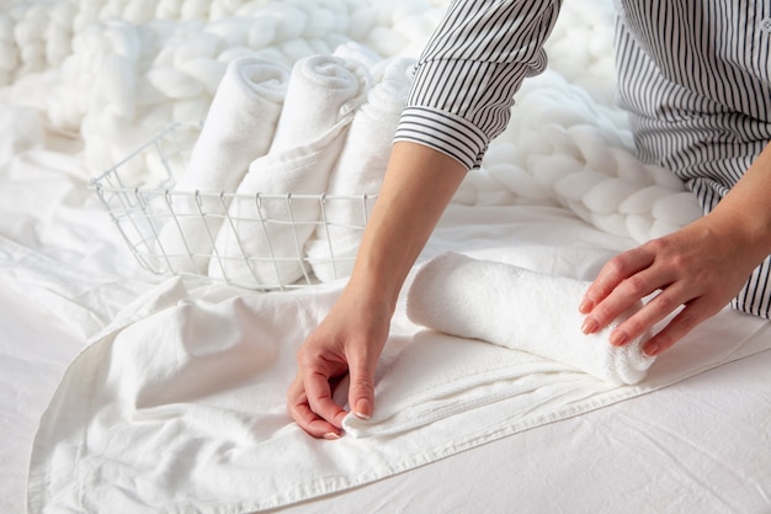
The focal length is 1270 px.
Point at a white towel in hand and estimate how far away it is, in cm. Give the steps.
Location: (520, 314)
Edges: (416, 277), (650, 361)
Span in pixels = sqrt((650 - 416)^2 + (361 - 277)^2) = 249 px
Real span ≈ 23.4 cm
Distance = focal length * real span / span in pixels = 1270 * 23.4 / 249 = 119.3 cm
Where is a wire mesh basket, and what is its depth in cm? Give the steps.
Location: (228, 223)
Edges: (90, 186), (354, 255)
Span in pixels = sqrt((354 - 90)^2 + (255 - 186)^2) = 273 px
Real span ≈ 31.2 cm
Distance = focal length * real span / span in pixels = 1270 * 31.2 / 273 = 145.1 cm
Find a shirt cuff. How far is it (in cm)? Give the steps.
Location: (444, 134)
Edges: (400, 117), (485, 150)
Span in pixels = sqrt((485 - 400)^2 + (150 - 117)^2) = 91 px
Real span ≈ 9.3 cm
Distance = focal length * real span / span in pixels = 1270 * 9.3 / 91 = 129.8 cm
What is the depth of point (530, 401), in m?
1.140
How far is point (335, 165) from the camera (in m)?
1.443
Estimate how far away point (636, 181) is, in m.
1.500
